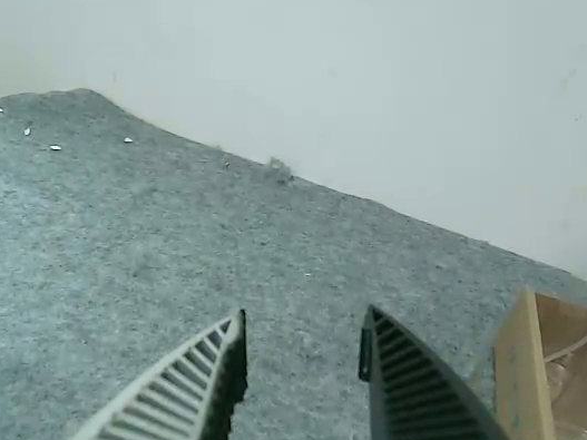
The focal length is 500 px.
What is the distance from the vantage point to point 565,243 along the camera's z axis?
45.8 centimetres

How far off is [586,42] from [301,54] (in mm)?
231

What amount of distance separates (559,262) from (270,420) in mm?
359

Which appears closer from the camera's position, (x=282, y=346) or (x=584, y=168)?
(x=282, y=346)

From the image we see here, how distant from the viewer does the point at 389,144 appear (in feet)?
1.548

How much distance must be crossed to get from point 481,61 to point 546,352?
0.765 feet

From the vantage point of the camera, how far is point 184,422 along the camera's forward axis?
0.282ft

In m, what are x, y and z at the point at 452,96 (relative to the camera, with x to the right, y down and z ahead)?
(0.136, -0.105, 0.432)

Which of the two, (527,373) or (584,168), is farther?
(584,168)

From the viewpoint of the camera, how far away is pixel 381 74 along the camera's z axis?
0.448 m

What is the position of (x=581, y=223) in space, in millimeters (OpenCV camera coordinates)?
(253, 3, 441)

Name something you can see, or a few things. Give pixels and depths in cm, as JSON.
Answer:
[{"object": "white wall", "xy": [392, 81], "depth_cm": 44.8}]

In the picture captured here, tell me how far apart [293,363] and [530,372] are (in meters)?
0.120

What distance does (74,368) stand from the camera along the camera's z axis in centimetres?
23.7

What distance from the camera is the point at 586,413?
0.894ft

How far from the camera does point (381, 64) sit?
1.458 ft

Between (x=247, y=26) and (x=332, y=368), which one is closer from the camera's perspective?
(x=332, y=368)

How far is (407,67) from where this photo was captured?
0.437 metres
